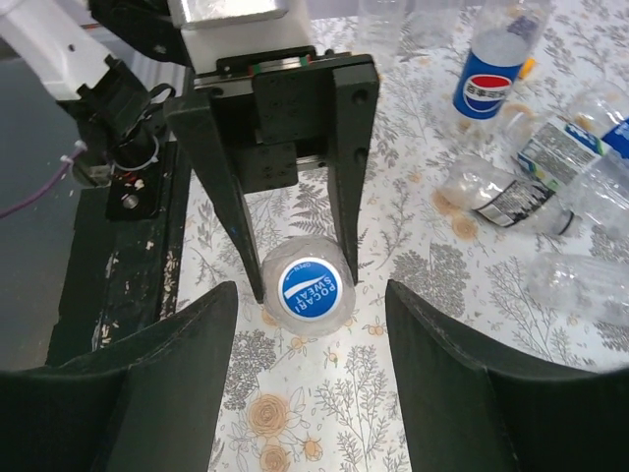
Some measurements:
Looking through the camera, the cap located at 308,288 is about 17.0 cm away.
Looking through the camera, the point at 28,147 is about 57.1 cm away.
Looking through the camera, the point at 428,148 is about 52.3 cm away.
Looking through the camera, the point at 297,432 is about 38.3 cm away.
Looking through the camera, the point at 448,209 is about 48.1 cm away.
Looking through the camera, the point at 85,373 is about 6.2 cm away.
